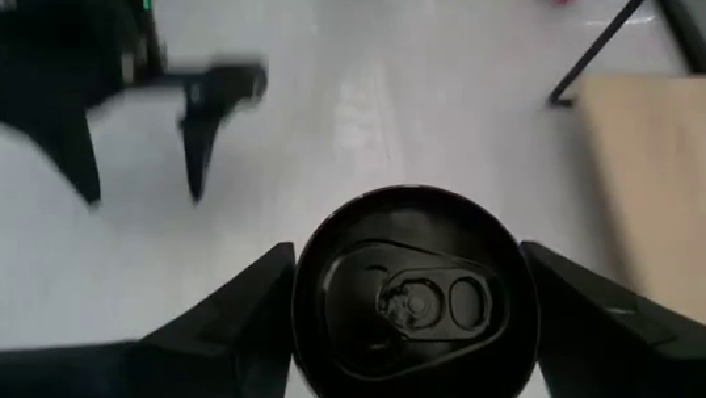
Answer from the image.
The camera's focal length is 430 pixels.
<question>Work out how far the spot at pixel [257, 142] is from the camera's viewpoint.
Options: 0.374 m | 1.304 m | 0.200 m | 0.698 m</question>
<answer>0.374 m</answer>
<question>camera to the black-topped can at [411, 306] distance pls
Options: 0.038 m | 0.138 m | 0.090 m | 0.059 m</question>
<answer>0.090 m</answer>
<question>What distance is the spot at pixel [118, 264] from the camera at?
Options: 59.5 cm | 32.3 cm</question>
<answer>32.3 cm</answer>
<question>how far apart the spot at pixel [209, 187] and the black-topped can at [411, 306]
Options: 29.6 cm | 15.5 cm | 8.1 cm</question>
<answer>29.6 cm</answer>
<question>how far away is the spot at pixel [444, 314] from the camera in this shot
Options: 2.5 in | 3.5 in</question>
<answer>3.5 in</answer>
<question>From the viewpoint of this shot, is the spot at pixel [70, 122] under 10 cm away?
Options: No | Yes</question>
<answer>No</answer>
